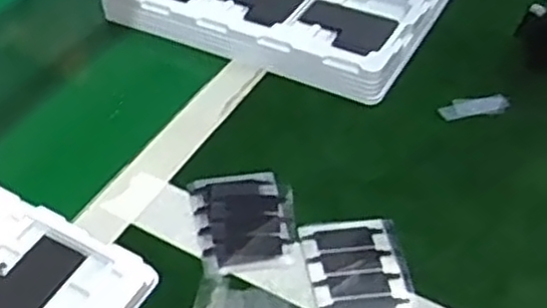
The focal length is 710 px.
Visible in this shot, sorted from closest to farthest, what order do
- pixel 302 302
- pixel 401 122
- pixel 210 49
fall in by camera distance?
pixel 302 302
pixel 401 122
pixel 210 49

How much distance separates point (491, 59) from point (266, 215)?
306 mm

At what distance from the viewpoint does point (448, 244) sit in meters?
0.568

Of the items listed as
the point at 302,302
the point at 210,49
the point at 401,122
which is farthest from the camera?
the point at 210,49

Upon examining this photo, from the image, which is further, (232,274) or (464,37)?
(464,37)

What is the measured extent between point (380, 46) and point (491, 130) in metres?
0.125

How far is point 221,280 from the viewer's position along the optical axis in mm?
531

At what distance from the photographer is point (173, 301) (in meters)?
0.513

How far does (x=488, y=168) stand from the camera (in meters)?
0.627

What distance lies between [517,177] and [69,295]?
37.7 cm

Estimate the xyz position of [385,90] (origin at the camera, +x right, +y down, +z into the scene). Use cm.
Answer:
(10.1, -5.8, 66.2)

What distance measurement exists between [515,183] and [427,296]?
148 millimetres

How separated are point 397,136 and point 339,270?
157 mm

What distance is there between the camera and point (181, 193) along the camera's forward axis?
1.926ft

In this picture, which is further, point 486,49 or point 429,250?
point 486,49

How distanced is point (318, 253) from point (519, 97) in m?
0.267

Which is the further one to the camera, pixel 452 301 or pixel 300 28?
pixel 300 28

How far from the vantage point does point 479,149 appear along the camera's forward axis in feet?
2.105

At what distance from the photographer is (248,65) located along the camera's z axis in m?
0.715

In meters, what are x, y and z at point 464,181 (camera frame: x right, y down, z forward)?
(0.157, 0.022, 0.616)

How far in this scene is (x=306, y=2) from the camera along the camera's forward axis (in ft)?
2.475

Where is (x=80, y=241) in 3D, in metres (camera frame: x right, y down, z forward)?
(-0.149, 0.068, 0.541)

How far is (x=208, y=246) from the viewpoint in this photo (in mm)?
551
